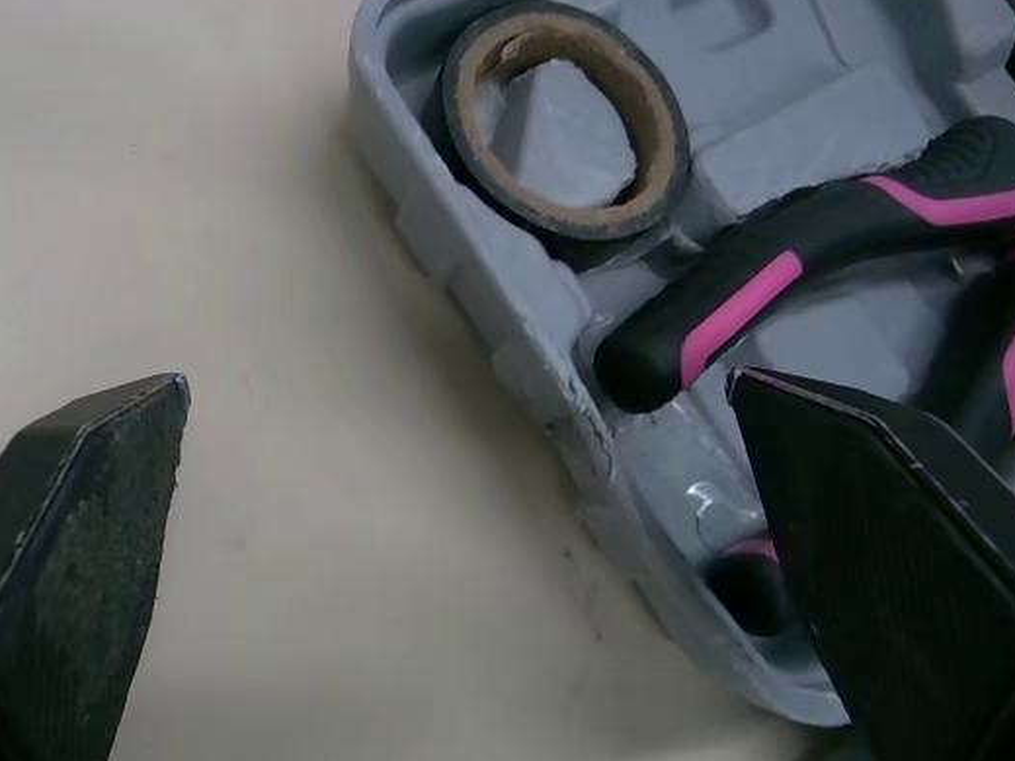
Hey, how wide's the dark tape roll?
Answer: 42mm
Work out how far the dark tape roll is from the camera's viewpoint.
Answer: 115mm
